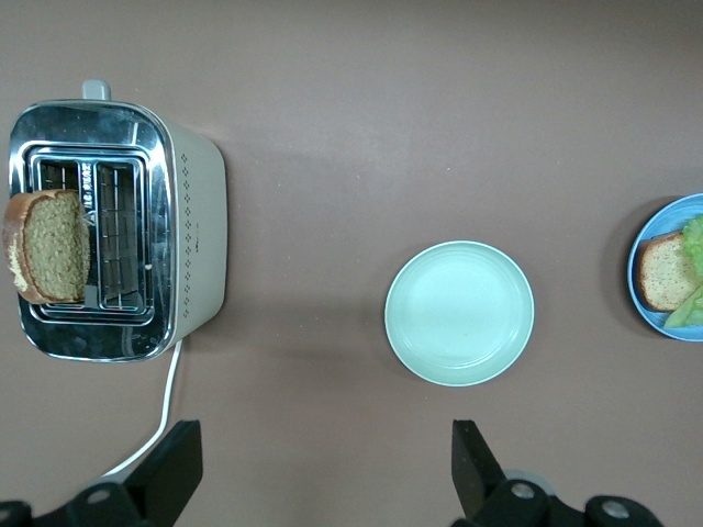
the toaster at pixel (193, 236) offset from gripper (L/R): Left: 16.0 centimeters
TCP correction for the slice at pixel (48, 243): Left: 26.3 centimeters and up: 6.6 centimeters
jaw tips to the slice at pixel (48, 243) forward along the approach axis: 21.8 centimeters
jaw tips to the toaster at pixel (193, 236) forward along the approach axis: 28.9 centimeters
required vertical end effector shift to the toaster at pixel (193, 236), wrist frame: Up: 7.1 centimeters
